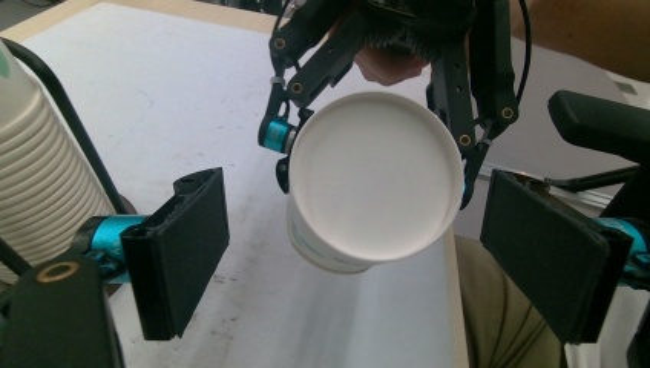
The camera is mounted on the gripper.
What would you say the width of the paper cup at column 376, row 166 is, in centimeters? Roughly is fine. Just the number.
6
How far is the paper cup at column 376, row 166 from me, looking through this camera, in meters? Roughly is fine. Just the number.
0.12
